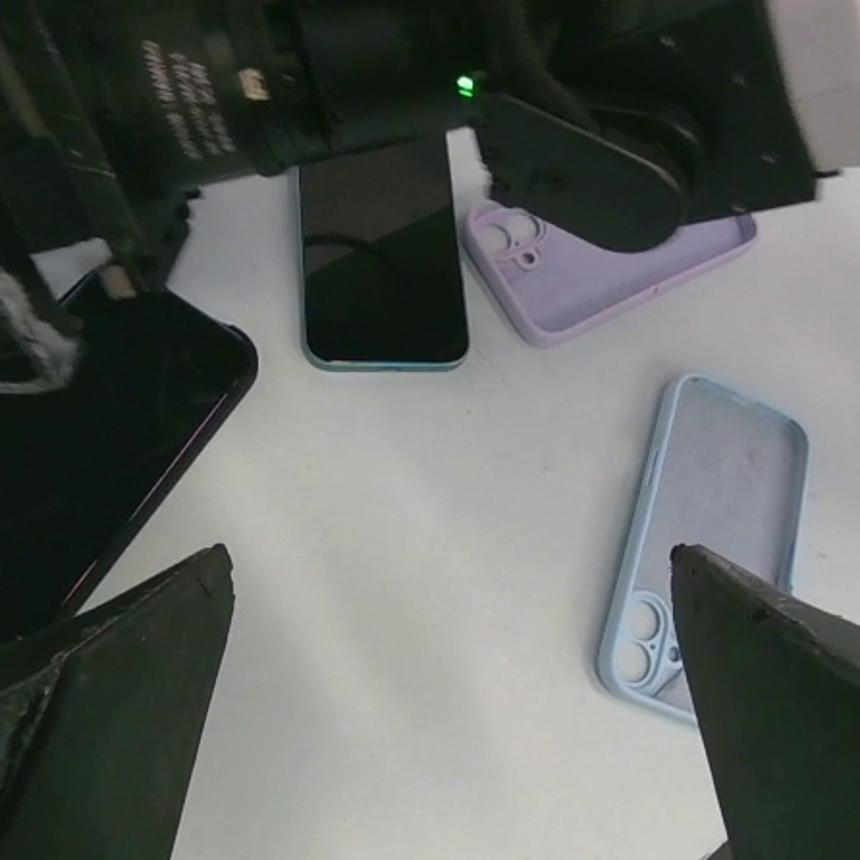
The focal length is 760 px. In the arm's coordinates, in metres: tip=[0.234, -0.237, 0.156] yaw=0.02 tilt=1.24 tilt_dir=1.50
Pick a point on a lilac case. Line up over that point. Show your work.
Lilac case: pixel (552, 280)
Spot straight below the gripper: (353, 626)
Gap right in the picture: about 0.085 m
Gap up in the picture: about 0.156 m
Picture right, in the arm's axes = (cos(yaw), sin(yaw)) = (cos(0.02), sin(0.02)) = (1.000, 0.020)
Picture up, in the arm's axes = (-sin(yaw), cos(yaw)) = (-0.020, 1.000)
Move = gap right * picture right + gap up * picture up = 0.085 * (1.000, 0.020) + 0.156 * (-0.020, 1.000) = (0.082, 0.158) m
Goal = tip + move = (0.234, -0.237) + (0.082, 0.158) = (0.316, -0.079) m
Length of the move = sqrt(0.082^2 + 0.158^2) = 0.178 m
Lined up already (within 0.02 m)? 0.178 >= 0.02, so no
